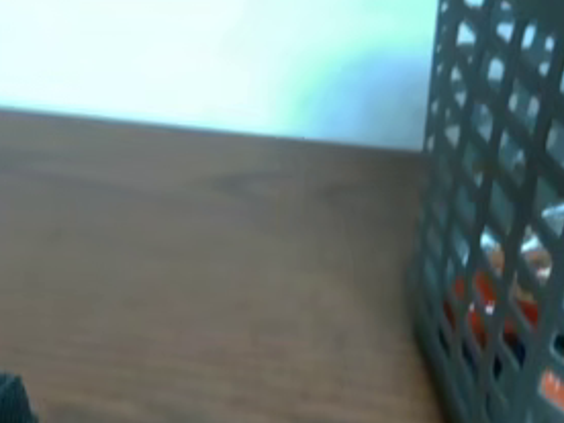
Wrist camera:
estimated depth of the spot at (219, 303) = 45 cm
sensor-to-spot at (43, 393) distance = 38 cm
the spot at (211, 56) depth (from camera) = 63 cm
